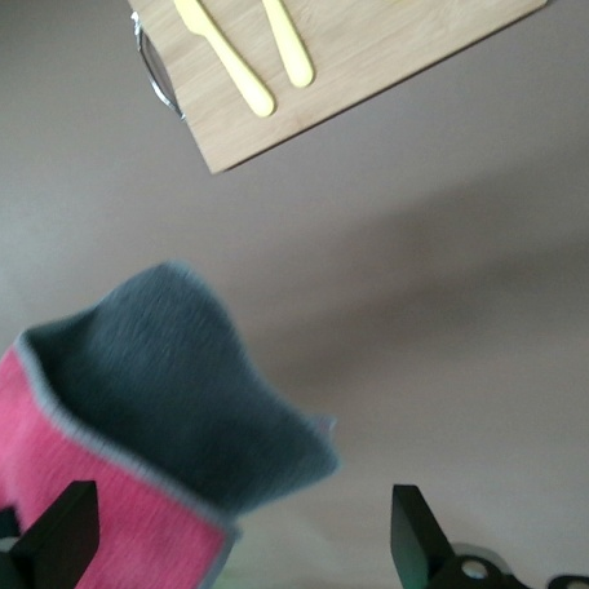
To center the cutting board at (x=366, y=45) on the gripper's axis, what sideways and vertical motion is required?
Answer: right: 8.5 centimeters; up: 25.6 centimeters
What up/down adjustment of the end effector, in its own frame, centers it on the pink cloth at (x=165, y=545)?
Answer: down: 3.0 centimeters
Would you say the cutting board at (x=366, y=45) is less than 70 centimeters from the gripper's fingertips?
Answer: yes
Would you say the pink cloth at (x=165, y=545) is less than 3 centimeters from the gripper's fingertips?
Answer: no
